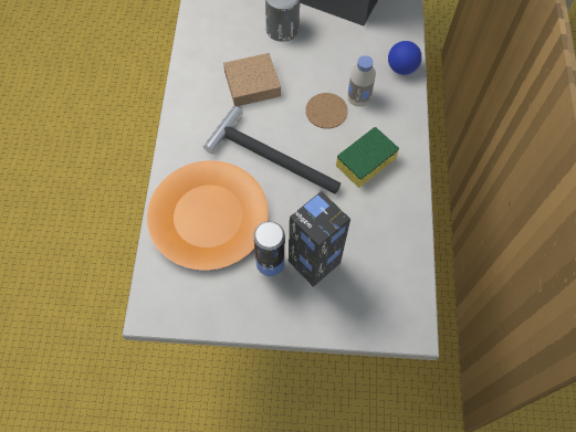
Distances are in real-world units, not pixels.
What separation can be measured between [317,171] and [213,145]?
0.215 m

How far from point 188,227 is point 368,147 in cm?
38.3

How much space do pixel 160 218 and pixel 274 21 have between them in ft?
1.617

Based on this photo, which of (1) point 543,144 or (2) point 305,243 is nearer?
(2) point 305,243

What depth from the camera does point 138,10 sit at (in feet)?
8.208

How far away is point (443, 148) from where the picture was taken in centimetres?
224.2

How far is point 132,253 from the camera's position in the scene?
206.1cm

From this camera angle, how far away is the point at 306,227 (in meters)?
1.018

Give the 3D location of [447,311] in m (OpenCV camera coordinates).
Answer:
(0.488, 0.292, 1.991)

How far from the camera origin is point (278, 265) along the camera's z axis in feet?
3.767

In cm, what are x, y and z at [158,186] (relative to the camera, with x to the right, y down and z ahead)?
(-25.3, -5.8, 125.0)

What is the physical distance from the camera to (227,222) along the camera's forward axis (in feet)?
4.036

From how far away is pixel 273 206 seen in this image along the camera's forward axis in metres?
1.251

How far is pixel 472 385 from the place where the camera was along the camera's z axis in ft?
5.839

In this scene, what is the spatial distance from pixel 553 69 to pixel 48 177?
1616 millimetres
